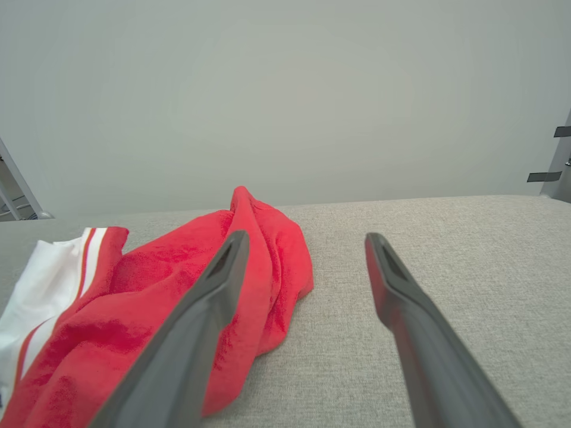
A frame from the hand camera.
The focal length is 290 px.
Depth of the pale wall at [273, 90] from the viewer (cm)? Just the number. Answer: 52.8
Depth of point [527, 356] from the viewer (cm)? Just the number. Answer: 17.8
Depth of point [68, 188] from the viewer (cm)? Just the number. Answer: 70.1
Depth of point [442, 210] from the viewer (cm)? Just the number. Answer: 35.2
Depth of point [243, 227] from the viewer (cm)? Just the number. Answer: 26.1
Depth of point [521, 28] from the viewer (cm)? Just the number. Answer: 43.0
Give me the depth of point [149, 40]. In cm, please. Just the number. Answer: 50.7
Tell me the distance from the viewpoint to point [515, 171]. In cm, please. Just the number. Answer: 55.5
